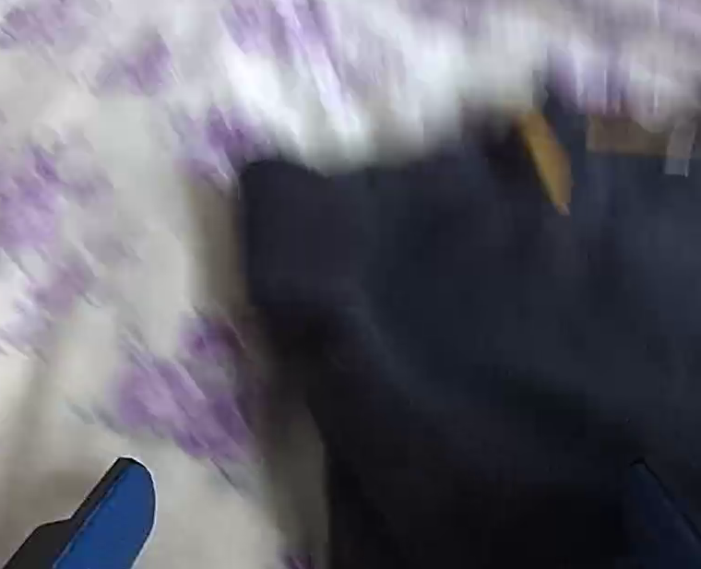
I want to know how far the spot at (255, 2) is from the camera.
It's 27.2 centimeters away.

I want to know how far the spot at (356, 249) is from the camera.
It's 15.2 centimeters away.

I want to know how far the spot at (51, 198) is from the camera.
It's 18.7 centimeters away.

